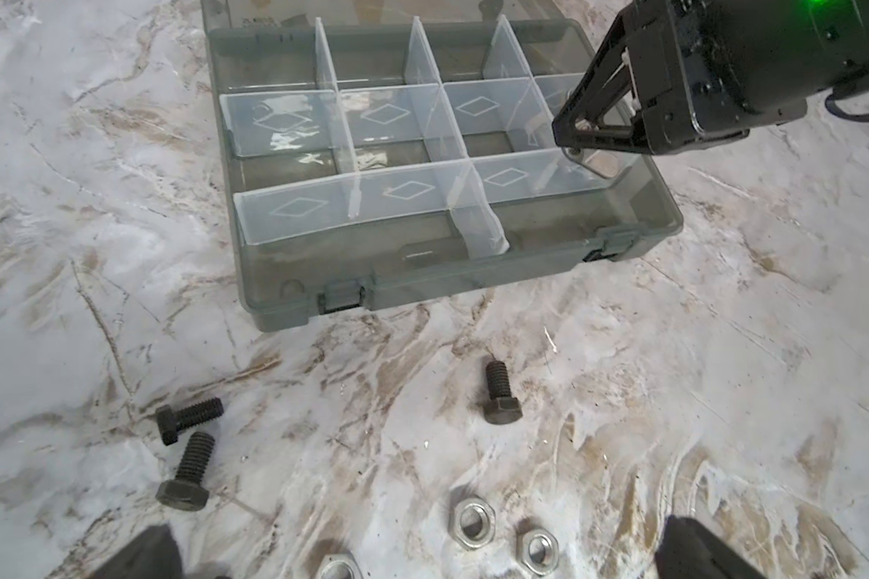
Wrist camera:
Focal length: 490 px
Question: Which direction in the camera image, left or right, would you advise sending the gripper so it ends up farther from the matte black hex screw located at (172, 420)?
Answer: Right.

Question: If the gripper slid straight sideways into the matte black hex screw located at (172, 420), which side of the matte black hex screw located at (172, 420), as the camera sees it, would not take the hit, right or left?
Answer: Left.

